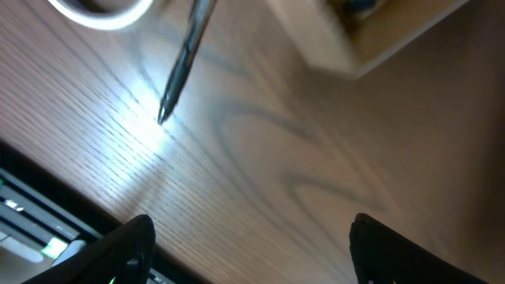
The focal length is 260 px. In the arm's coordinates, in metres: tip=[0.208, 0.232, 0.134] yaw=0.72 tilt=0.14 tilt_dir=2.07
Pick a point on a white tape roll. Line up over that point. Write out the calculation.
White tape roll: pixel (113, 20)
Going straight down, the gripper lands at: (246, 131)
Gap right in the image ≈ -0.096 m
Gap up in the image ≈ 0.089 m
Image right, in the arm's axes = (cos(yaw), sin(yaw)) = (cos(0.72), sin(0.72)) = (0.752, 0.659)
Image up, in the arm's axes = (-sin(yaw), cos(yaw)) = (-0.659, 0.752)
Move = gap right × image right + gap up × image up = -0.096 × (0.752, 0.659) + 0.089 × (-0.659, 0.752) = (-0.131, 0.004) m
New position = tip + move = (0.208, 0.232) + (-0.131, 0.004) = (0.077, 0.236) m
Length of the move = √((-0.131)² + 0.004²) = 0.131 m
Lined up before moving (within 0.02 m)? 0.131 ≥ 0.02, so no
